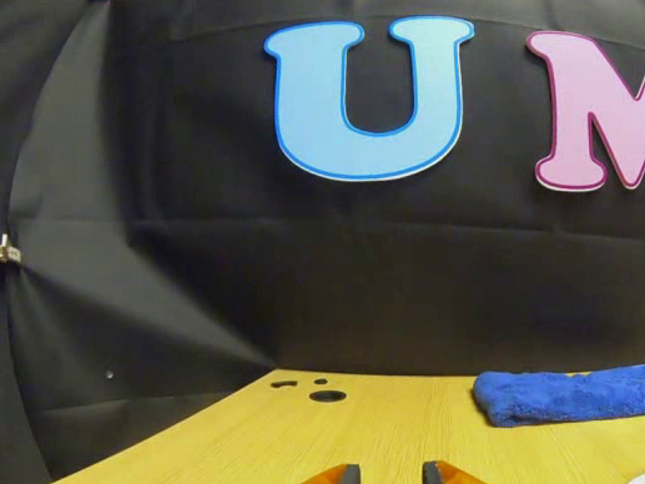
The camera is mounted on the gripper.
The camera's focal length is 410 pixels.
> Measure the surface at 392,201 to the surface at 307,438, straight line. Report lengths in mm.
397
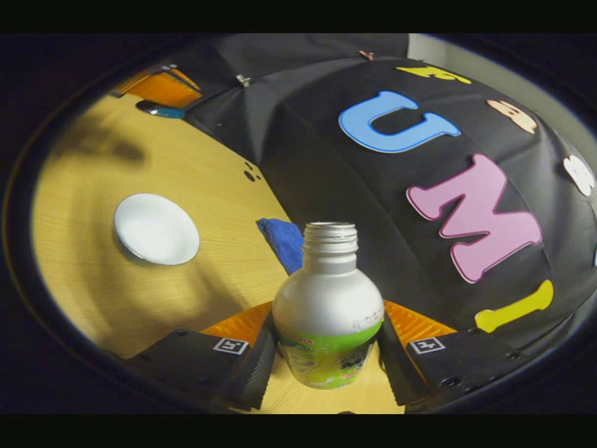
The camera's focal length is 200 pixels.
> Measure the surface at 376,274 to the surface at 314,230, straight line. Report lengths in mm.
466
